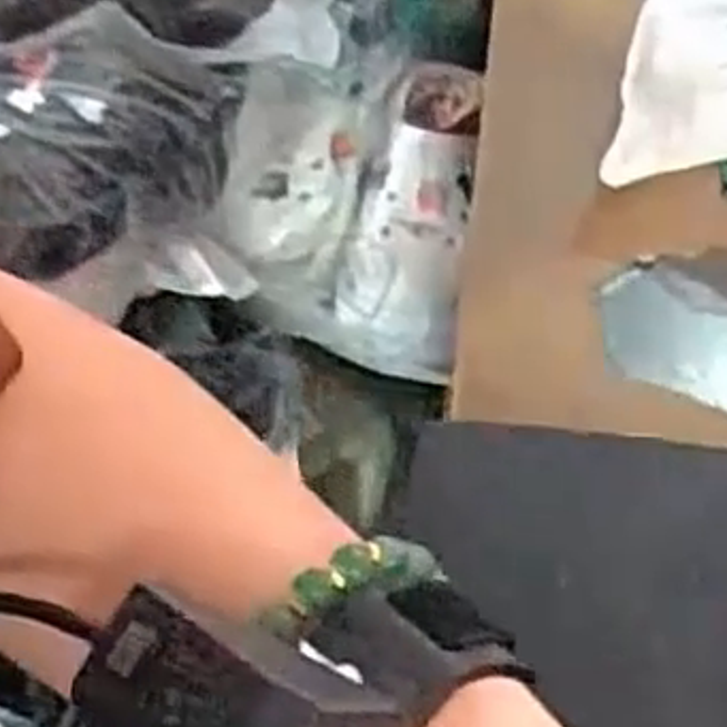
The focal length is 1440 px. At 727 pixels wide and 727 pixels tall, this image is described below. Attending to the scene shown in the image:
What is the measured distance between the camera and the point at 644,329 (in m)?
0.720

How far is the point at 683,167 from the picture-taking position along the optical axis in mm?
764

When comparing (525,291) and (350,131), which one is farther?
(350,131)

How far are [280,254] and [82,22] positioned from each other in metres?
0.219

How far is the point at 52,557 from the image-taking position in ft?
1.183

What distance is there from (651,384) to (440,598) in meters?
0.411

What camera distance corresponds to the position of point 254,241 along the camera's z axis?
0.937 m

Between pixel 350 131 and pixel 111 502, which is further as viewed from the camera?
pixel 350 131

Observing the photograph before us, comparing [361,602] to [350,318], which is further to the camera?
[350,318]

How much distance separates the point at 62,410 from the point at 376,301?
1.816 ft

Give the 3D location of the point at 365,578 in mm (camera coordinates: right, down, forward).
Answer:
(0, 48, 326)

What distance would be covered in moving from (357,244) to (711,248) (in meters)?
0.266

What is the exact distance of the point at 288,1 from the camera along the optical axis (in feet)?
2.770

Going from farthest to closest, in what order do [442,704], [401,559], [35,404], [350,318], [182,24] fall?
[350,318] → [182,24] → [35,404] → [401,559] → [442,704]

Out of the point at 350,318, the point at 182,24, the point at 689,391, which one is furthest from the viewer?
the point at 350,318

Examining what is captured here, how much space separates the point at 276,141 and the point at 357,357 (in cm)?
15.3

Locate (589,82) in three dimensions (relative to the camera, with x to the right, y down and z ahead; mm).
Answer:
(130, -162, 830)

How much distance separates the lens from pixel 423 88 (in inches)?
39.58

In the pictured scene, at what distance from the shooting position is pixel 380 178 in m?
0.938

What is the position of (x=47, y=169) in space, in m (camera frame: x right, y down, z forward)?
(-0.162, -0.100, 0.734)

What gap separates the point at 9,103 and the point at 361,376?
0.318 metres

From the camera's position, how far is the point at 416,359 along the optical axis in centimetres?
94.0

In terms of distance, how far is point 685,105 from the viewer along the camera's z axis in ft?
2.391
